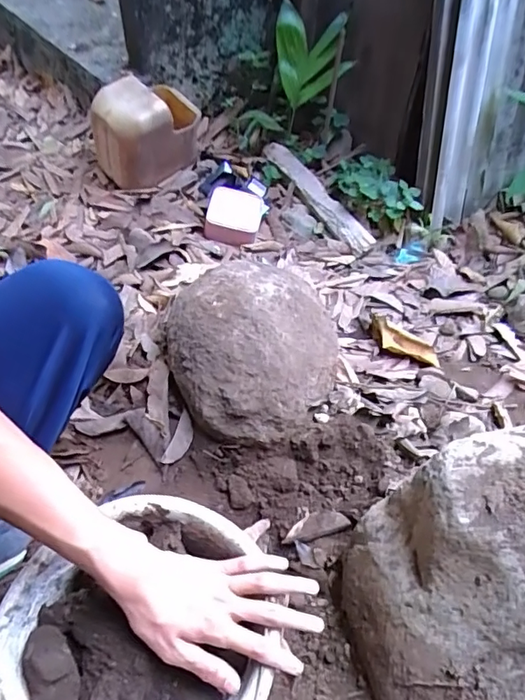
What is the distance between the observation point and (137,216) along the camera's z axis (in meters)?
1.062

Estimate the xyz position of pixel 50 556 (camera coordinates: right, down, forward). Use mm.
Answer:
(-204, 198, 486)

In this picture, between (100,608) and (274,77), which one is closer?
(100,608)

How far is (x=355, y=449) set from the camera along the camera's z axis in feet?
2.414

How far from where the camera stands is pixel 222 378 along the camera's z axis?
0.677m

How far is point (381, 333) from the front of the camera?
0.951m

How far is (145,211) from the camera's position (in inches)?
41.63

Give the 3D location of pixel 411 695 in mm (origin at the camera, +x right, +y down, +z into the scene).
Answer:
(140, 325, 476)

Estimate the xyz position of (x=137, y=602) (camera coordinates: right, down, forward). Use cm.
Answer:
(-10.6, 21.6, 43.2)

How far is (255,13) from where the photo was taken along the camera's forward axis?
1243mm

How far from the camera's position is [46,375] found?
46.4 cm

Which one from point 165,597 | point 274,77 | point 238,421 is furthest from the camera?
point 274,77

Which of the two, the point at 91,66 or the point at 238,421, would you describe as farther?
the point at 91,66

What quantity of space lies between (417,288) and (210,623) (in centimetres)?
78.5

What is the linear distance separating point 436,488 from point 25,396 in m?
0.401

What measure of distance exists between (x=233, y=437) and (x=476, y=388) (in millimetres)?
436

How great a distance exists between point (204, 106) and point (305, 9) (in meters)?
0.355

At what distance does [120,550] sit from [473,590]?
32.1 centimetres

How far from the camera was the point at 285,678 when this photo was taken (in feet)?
1.861

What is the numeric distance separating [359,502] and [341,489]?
0.112 feet

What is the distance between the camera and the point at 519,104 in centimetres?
106.8

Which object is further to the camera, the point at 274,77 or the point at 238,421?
the point at 274,77

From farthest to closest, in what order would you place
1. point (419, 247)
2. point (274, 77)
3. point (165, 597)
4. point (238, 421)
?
point (274, 77) → point (419, 247) → point (238, 421) → point (165, 597)
